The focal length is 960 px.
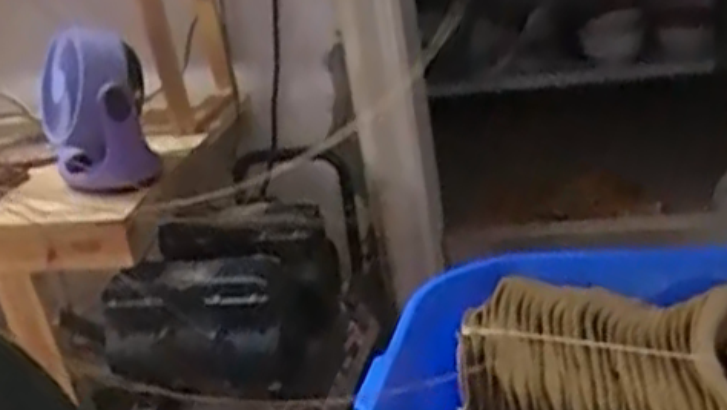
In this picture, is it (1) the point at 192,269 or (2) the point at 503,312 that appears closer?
(2) the point at 503,312

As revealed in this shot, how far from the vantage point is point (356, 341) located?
187.0cm

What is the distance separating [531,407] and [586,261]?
299 mm

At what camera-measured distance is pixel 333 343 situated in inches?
70.48

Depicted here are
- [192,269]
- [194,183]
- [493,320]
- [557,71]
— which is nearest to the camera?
[493,320]

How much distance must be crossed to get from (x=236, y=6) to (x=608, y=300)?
1.122 metres

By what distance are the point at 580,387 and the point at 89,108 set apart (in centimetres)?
92.2

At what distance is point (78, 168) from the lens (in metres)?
1.475

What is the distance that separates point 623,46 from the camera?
8.605ft

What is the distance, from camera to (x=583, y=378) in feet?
2.394

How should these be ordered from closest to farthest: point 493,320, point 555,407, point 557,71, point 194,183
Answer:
1. point 555,407
2. point 493,320
3. point 194,183
4. point 557,71

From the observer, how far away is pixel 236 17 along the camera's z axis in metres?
1.781

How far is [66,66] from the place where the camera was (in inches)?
56.52

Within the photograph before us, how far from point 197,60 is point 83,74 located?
35.8cm

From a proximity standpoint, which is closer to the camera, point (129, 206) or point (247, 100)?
point (129, 206)

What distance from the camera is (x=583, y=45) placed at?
2790mm

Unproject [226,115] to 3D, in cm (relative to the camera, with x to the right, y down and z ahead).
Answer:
(-24.4, -15.8, 174.3)

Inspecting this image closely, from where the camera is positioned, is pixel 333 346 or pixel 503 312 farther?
pixel 333 346

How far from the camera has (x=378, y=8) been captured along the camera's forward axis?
171.7 cm

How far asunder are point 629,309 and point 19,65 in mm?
1223

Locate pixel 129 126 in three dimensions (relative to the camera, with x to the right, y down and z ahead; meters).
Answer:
(-0.334, -0.111, 1.403)

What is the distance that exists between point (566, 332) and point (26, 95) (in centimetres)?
119.1

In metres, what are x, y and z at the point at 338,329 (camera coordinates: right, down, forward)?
(-0.047, 0.233, 1.804)
